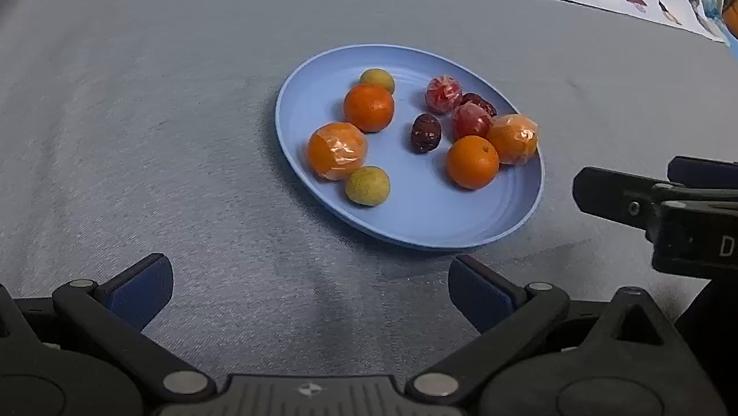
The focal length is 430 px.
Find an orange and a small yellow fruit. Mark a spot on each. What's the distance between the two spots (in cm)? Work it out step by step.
Orange: at (470, 158), depth ≈ 27.9 cm
Small yellow fruit: at (369, 184), depth ≈ 26.0 cm
Gap in the image plane ≈ 7.5 cm
Depth gap = 27.9 - 26.0 = 1.9 cm
Straight-line distance = sqrt(gap in the image plane^2 + depth gap^2) = sqrt(7.5^2 + 1.9^2) = 7.7 cm
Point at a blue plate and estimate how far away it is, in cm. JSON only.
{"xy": [429, 213], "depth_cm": 27.4}
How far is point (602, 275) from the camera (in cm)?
25.1
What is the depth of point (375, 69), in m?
0.337
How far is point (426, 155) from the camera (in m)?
0.309
